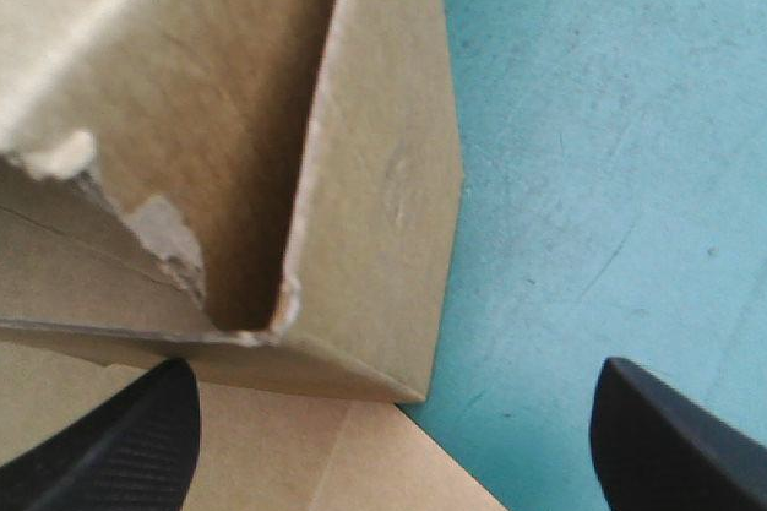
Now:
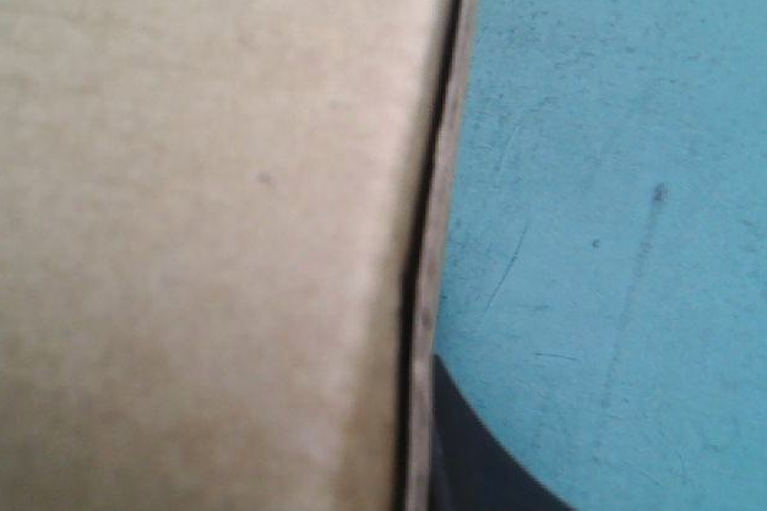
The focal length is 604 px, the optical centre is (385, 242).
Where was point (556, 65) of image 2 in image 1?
[693, 51]
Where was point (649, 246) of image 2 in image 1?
out of view
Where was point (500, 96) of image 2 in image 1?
[624, 76]
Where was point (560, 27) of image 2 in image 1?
[703, 10]
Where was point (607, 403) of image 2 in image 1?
hidden
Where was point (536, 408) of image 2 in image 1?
hidden
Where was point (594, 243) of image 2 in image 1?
[711, 250]
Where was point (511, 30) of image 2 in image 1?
[647, 6]
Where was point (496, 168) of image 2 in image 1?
[609, 153]
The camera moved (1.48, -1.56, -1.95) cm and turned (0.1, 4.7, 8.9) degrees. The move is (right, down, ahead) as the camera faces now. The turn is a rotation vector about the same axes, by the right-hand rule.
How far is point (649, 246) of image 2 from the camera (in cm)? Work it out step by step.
Match in image 1: out of view, so can't triangulate
Estimated depth ≈ 27.7 cm
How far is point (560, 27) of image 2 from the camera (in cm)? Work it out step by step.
Match in image 1: (703, 10)
Lens distortion: small
Without the rotation = (703, 10) rotated by (-0.1, -4.7, -8.9) degrees = (605, -21)
Parallax in y = -21 - 27 = -48 px
Pixels from centre = -21 - 242 = -263 px
Depth = (focal length * move down - pixels from centre * move ahead) / parallax = (604 * (-1.56) - (-263) * (-1.95)) / (-48) = (-942.24 - 512.85) / (-48) = -1455.09 / (-48) = 30.3 cm
